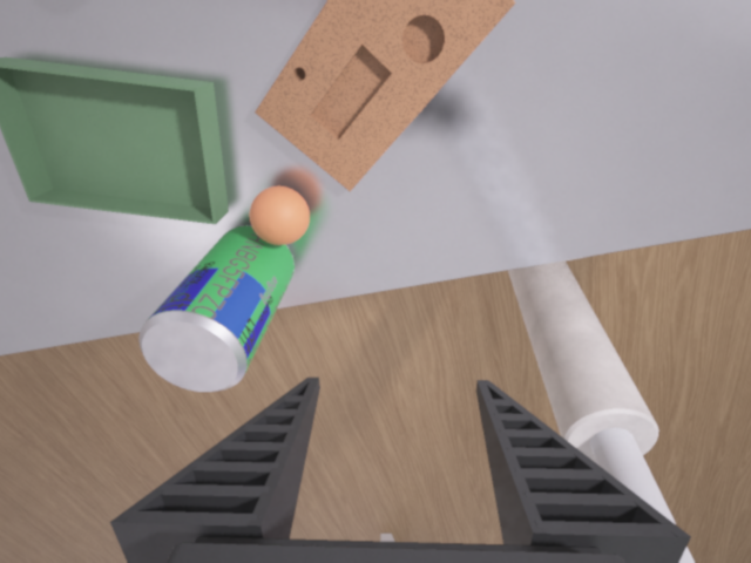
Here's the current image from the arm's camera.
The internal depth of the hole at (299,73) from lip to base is 0.9 centimetres.
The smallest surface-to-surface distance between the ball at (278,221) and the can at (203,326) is 0.6 centimetres.
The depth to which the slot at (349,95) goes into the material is 0.8 centimetres.
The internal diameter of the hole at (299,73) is 0.8 centimetres.
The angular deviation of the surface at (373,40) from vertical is 90 degrees.
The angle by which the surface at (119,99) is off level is 0 degrees.
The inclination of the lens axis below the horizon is 56 degrees.
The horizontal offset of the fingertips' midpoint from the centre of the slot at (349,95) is 8.2 centimetres.
